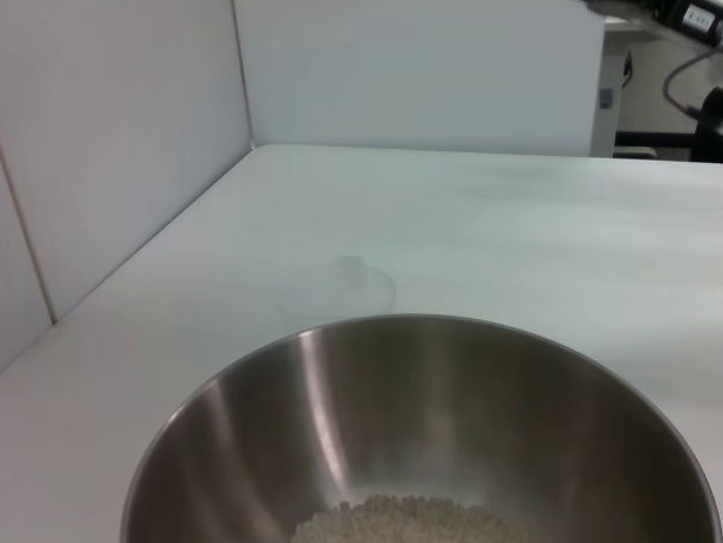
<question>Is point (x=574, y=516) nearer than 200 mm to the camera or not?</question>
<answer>No</answer>
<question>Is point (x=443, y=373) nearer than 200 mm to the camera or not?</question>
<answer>No</answer>
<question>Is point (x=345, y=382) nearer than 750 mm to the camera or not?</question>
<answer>Yes</answer>
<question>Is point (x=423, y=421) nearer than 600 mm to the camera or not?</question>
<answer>Yes</answer>
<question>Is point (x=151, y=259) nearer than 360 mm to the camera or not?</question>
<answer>No</answer>
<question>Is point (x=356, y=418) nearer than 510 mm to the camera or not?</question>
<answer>Yes</answer>
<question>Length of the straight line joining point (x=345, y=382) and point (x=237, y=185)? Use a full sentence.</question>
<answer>The distance from point (x=345, y=382) to point (x=237, y=185) is 449 mm.</answer>
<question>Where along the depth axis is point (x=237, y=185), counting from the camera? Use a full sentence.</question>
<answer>The distance from the camera to point (x=237, y=185) is 782 mm.</answer>
